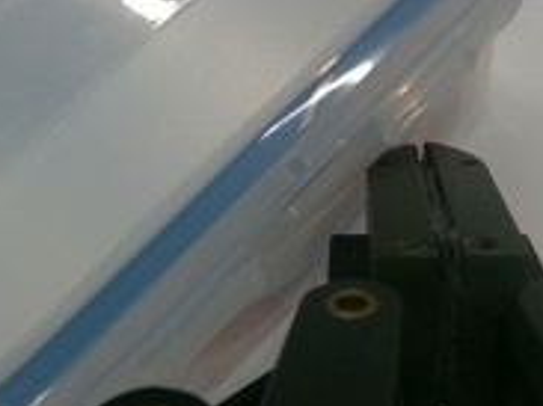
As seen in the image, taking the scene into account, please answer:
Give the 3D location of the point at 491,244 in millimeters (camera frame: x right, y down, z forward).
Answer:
(28, 5, 78)

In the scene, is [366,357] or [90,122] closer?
[366,357]

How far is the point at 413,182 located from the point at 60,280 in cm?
8.2

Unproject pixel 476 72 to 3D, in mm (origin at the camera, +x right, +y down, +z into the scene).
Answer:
(50, -32, 151)

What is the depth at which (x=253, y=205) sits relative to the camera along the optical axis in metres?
0.09

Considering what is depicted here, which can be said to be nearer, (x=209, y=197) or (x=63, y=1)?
(x=209, y=197)

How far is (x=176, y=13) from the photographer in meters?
0.17

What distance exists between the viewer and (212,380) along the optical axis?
0.13m

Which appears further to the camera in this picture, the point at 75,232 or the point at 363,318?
the point at 75,232

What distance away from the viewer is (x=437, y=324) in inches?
3.06

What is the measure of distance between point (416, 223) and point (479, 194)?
1.3 centimetres

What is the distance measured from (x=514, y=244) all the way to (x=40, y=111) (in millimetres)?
132

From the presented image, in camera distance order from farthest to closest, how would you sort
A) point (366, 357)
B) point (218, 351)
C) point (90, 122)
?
point (90, 122) → point (218, 351) → point (366, 357)

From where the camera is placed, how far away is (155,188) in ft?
0.50

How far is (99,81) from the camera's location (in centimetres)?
17.2

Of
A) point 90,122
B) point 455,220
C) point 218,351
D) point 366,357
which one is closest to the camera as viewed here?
point 366,357

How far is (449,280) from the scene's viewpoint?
7.7 cm

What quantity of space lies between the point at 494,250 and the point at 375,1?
10.4 cm

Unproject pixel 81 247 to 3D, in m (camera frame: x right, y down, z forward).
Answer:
(-0.040, 0.009, 0.148)

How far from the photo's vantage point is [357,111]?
3.96 inches

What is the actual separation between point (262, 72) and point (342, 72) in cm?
6.9

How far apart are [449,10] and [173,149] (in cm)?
7.5

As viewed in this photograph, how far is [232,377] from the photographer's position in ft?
0.43
